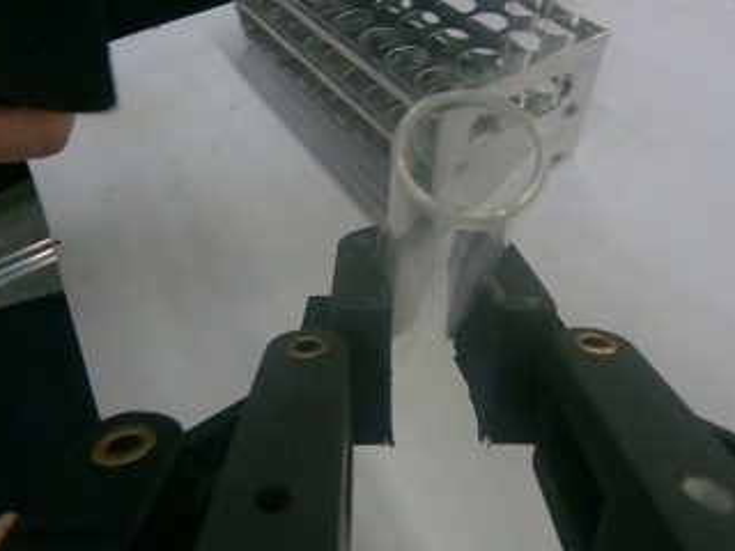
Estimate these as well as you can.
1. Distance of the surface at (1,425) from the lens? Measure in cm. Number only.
26.2
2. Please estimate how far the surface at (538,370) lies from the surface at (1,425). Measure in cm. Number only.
29.0
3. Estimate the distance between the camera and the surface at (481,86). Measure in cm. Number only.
20.6
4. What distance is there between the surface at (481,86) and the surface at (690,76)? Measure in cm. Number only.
20.0
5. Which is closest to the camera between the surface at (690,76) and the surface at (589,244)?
surface at (589,244)
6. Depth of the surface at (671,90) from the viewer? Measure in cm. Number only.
30.6
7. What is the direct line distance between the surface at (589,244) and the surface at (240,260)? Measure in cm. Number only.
17.6
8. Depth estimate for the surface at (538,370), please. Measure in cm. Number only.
7.9
